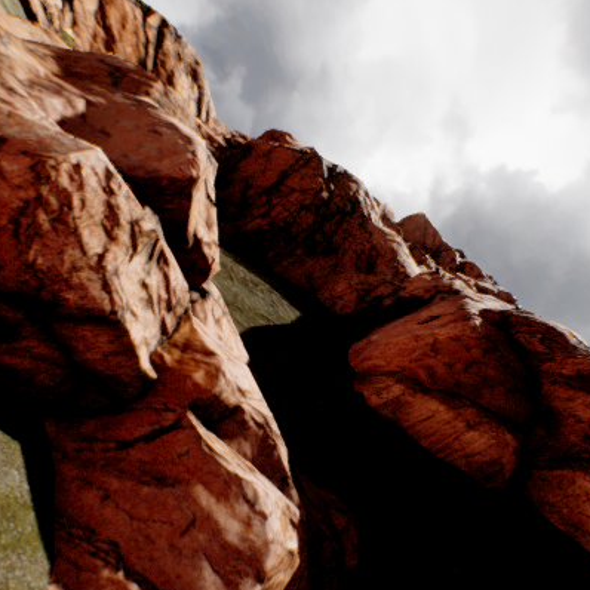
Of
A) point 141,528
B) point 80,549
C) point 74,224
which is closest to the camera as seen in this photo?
point 80,549

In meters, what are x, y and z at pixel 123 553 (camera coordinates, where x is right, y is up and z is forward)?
(-3.21, -4.88, 8.74)

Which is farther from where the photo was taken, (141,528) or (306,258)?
(306,258)

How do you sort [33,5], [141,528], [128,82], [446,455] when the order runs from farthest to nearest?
1. [33,5]
2. [446,455]
3. [128,82]
4. [141,528]

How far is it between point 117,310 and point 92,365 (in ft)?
4.34

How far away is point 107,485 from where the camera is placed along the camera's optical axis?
31.7ft

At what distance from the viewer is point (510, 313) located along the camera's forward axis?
2339 cm

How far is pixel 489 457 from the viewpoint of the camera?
19130 mm

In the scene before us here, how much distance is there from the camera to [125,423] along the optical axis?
1073cm

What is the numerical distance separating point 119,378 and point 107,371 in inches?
13.2

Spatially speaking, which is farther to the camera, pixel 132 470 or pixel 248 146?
pixel 248 146

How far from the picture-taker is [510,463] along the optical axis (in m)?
19.0

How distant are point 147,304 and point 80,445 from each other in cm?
357

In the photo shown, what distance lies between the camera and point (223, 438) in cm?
1187

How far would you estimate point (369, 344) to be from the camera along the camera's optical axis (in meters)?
24.6

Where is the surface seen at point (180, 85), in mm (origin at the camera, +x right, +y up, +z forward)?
(-13706, 24977, 58198)

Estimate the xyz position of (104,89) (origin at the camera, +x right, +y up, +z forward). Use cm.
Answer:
(-602, 647, 1542)

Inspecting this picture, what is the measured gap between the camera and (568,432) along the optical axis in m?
19.7

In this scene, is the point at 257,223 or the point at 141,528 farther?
the point at 257,223

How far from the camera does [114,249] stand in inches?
416

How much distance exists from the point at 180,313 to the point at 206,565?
254 inches

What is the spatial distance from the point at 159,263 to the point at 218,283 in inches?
482

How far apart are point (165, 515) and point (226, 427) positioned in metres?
2.87
